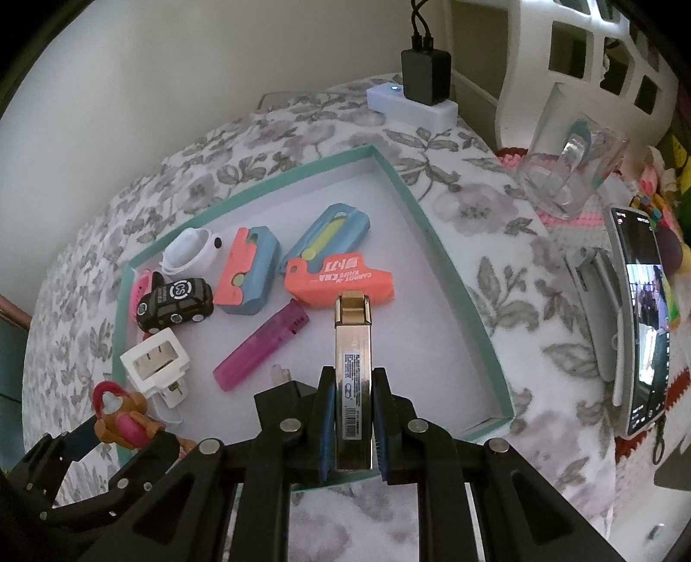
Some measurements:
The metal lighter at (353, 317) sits 12 cm from the camera.
